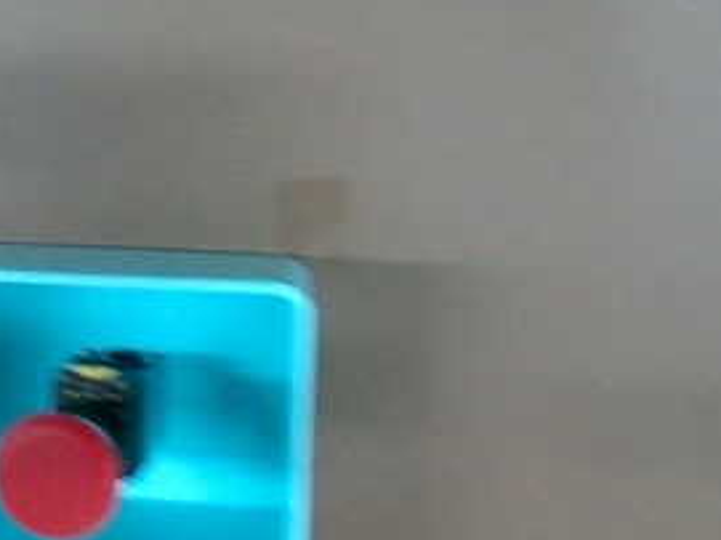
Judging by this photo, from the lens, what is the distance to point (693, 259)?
344 mm

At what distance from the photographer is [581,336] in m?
0.350

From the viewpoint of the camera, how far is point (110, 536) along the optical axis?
0.348 meters

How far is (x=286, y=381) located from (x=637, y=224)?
127 millimetres

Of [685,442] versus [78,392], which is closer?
[78,392]

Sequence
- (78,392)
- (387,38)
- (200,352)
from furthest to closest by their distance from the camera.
(200,352), (387,38), (78,392)

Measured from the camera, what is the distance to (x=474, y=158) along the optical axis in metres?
0.339

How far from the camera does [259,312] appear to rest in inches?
13.85

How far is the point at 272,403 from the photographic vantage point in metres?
0.359

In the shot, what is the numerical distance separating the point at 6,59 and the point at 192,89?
2.54 inches

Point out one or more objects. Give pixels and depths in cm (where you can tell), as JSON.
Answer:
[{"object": "red button", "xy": [59, 474], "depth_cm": 28.4}, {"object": "blue bin", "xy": [291, 450]}]

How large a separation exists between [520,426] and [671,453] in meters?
0.051

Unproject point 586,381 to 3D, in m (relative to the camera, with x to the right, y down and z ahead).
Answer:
(0.075, 0.037, 0.353)

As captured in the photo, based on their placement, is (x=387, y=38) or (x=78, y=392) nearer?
(x=78, y=392)

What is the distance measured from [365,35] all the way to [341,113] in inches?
1.01

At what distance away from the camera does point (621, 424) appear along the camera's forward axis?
1.169ft

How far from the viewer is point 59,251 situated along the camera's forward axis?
0.336 m

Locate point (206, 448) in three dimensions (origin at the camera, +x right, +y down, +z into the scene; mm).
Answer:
(-55, 64, 364)
